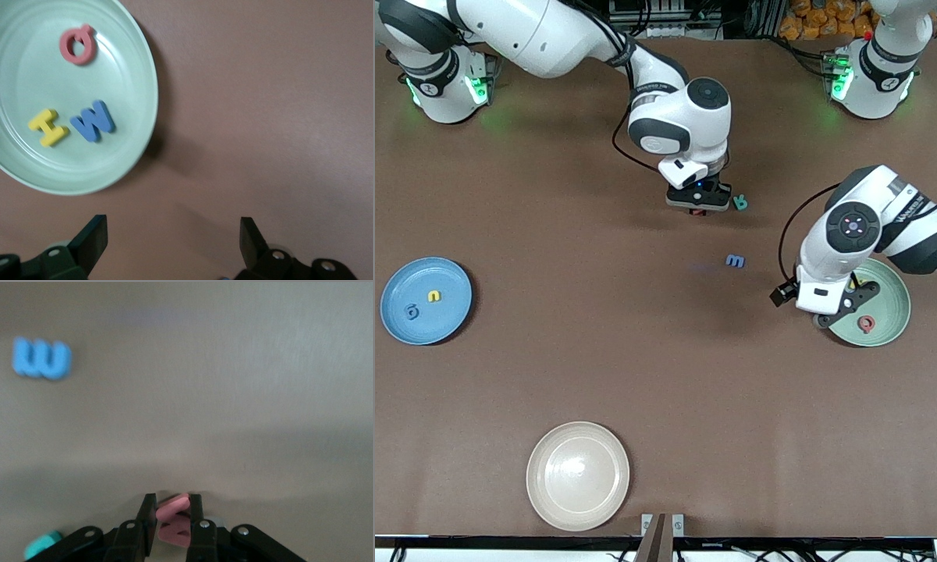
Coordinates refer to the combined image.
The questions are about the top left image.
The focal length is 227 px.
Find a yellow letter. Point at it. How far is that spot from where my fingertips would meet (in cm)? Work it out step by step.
Where the fingertips would meet: pixel (174, 228), depth ≈ 16.4 cm
Yellow letter: pixel (49, 126), depth ≈ 22.7 cm
Ahead = object depth − fingertip depth = 22.7 − 16.4 = 6.3 cm
Right of the fingertips ≈ -13.1 cm
Down from the fingertips ≈ -7.8 cm
Distance = √(ahead² + right² + down²) = √(6.3² + (-13.1)² + (-7.8)²) = 16.5 cm
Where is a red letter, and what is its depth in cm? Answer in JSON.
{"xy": [77, 45], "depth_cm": 21.3}
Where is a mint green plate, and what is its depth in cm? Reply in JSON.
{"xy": [140, 70], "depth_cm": 20.8}
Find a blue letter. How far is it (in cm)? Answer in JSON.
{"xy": [93, 120], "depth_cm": 21.8}
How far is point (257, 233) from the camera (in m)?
0.13
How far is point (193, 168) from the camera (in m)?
0.23
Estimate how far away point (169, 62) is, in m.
0.21
